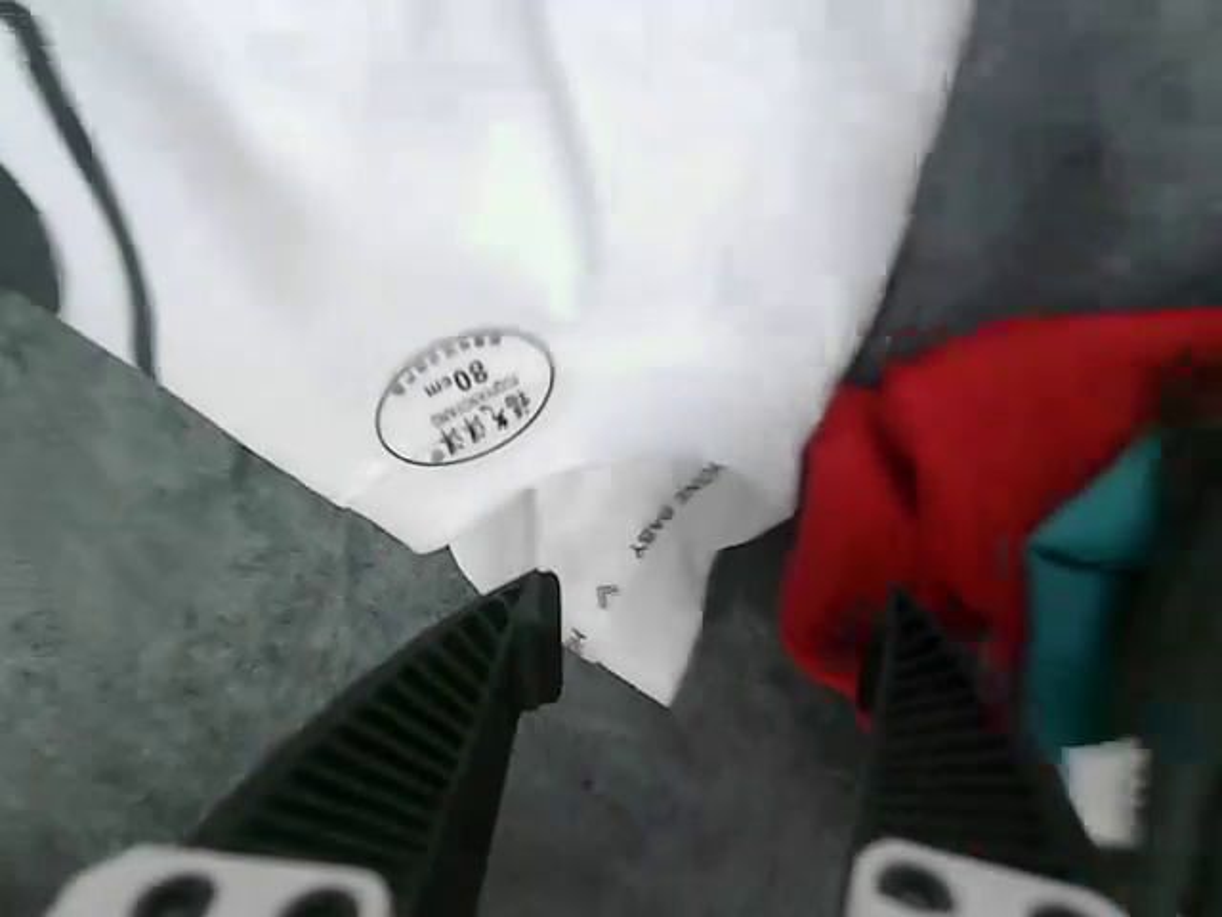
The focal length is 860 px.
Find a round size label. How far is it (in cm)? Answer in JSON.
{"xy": [466, 396], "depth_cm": 17.9}
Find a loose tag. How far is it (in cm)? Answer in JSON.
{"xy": [621, 575], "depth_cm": 18.2}
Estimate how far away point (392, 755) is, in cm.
9.2
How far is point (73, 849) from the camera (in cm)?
18.7
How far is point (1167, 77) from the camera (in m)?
0.187
